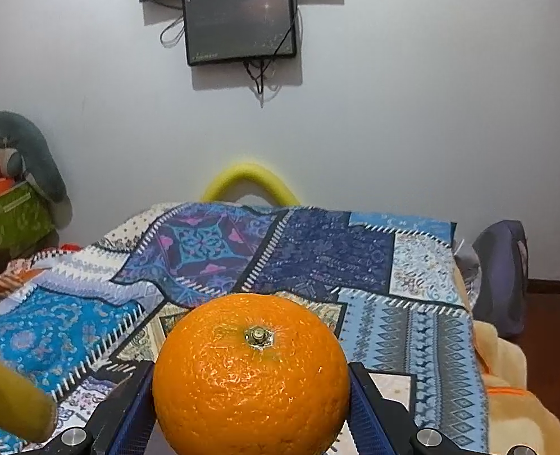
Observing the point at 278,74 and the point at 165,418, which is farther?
the point at 278,74

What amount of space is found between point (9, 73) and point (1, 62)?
0.339 ft

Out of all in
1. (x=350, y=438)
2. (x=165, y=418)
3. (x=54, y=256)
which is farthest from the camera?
(x=54, y=256)

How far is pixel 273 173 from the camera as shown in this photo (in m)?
1.35

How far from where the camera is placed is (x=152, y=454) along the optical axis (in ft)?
0.77

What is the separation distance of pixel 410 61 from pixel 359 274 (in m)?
1.01

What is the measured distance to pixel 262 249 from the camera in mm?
569

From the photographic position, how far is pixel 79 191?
144.7 centimetres

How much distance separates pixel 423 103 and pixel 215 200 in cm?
90.2

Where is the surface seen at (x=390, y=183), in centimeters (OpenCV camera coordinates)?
(43.3, -17.9, 131.4)

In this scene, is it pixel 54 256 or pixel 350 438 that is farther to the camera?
pixel 54 256

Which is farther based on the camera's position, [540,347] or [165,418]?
[540,347]

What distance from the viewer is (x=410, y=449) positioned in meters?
0.07

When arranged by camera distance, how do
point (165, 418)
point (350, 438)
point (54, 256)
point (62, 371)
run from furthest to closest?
point (54, 256) > point (62, 371) > point (350, 438) > point (165, 418)

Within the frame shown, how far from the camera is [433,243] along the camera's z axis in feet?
1.73

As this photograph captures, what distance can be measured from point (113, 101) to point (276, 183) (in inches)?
30.34

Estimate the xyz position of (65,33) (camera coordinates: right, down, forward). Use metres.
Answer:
(-0.901, -0.916, 1.154)

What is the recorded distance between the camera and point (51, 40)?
116.3 cm

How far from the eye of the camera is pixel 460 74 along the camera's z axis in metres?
1.10

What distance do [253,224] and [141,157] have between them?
960 mm

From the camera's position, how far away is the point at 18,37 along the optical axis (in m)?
1.15

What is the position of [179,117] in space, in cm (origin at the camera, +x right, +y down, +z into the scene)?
(-38.4, -44.5, 129.2)

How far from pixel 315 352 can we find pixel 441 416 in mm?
260
